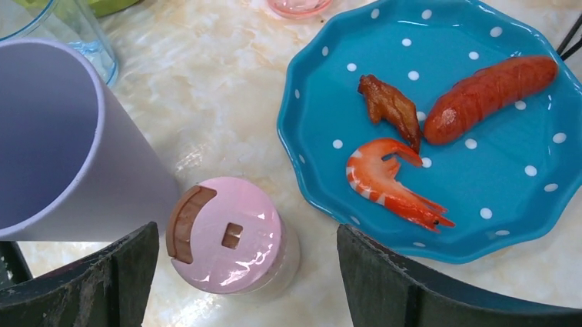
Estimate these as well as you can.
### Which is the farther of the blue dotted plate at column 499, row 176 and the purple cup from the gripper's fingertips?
blue dotted plate

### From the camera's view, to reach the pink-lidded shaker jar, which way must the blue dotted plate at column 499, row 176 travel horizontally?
left

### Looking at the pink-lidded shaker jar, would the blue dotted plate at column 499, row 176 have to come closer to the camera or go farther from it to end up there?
closer

